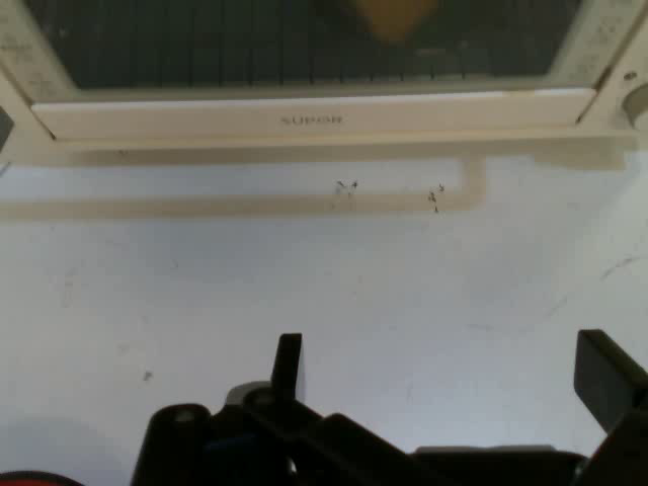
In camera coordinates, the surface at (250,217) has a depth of 0.485 m.
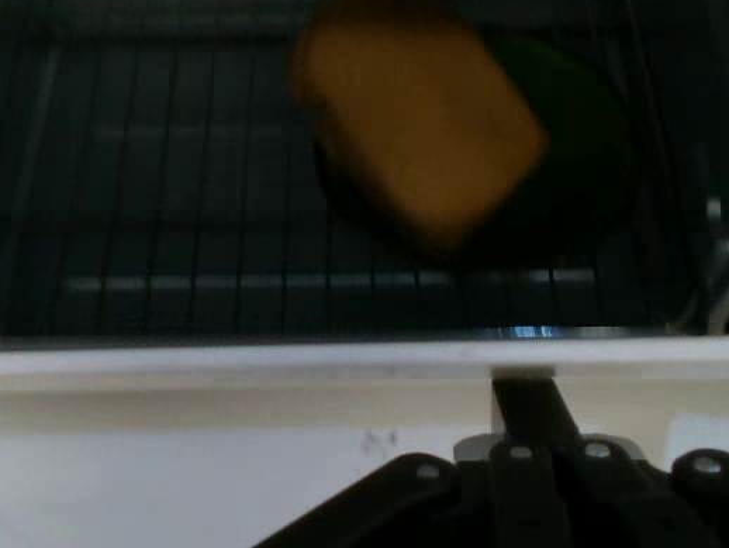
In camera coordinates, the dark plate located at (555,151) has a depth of 0.454 m.
